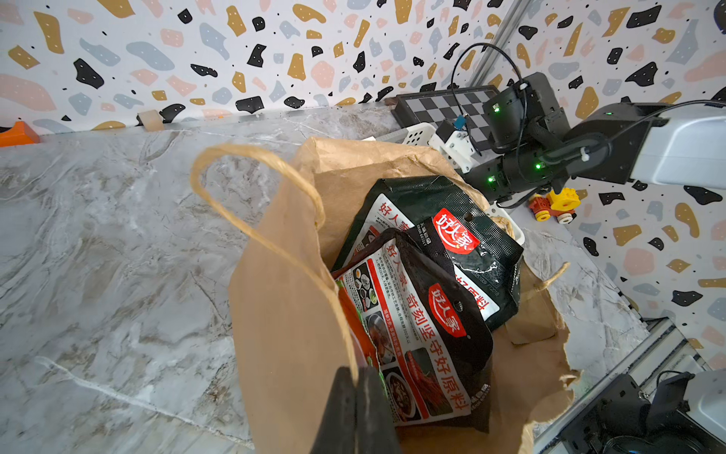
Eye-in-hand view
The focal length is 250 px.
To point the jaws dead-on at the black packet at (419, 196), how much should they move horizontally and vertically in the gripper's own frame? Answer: 2.4 inches to the right / 0.3 inches up
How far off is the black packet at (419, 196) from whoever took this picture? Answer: around 9.9 inches
